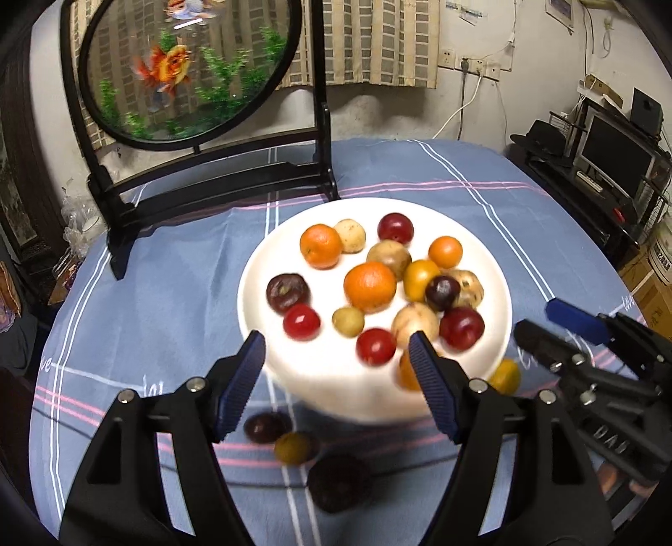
> Length of the straight line joining the spot at pixel 371,49 and the spot at pixel 417,80? I need it in millimetres. No need to be exact. Digits only.
198
> Verify: the spot at pixel 157,292 has smaller depth from the camera than the spot at pixel 279,102. Return a boolean.
true
> Distance to the spot at pixel 374,257 exceeds distance to the spot at pixel 206,443 by how much? I need it in millimetres. No need to be exact. Digits only.
196
> Farther one, the spot at pixel 417,80 or the spot at pixel 162,335?
spot at pixel 417,80
> Tell me the distance between the spot at pixel 162,335 and the spot at pixel 279,102. I need it in millimetres. No need to be exact. Digits only.
880
